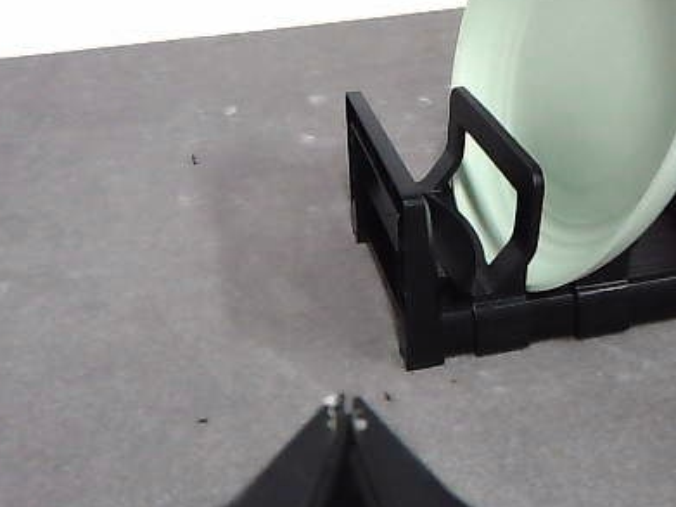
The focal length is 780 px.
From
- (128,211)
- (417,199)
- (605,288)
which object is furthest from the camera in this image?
(128,211)

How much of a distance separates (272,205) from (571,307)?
0.608 ft

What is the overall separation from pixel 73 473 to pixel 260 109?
332 millimetres

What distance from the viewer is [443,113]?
0.53 meters

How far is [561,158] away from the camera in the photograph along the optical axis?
1.126ft

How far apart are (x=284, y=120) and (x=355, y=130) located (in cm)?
18.1

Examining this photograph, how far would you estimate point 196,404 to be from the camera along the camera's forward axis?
0.30 meters

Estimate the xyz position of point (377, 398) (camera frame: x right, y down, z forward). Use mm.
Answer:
(15, 56, 302)

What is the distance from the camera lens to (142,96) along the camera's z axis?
1.946 feet

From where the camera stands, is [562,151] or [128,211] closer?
[562,151]

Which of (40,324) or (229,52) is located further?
(229,52)

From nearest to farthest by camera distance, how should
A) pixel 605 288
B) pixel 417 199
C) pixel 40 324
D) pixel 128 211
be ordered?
pixel 417 199 → pixel 605 288 → pixel 40 324 → pixel 128 211

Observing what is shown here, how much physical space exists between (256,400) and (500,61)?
0.21m

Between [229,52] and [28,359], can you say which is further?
[229,52]

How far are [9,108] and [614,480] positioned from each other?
503 mm

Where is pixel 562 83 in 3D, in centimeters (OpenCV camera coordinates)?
(10.0, -7.6, 35.2)

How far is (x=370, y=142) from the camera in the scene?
336 millimetres

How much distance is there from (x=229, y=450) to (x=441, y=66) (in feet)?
1.35

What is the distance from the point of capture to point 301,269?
15.04 inches

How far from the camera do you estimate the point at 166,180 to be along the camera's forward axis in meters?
0.47

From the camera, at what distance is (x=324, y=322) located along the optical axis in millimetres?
345

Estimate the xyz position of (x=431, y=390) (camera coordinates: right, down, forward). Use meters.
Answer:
(0.036, 0.053, 0.305)

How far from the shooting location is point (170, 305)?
1.187ft
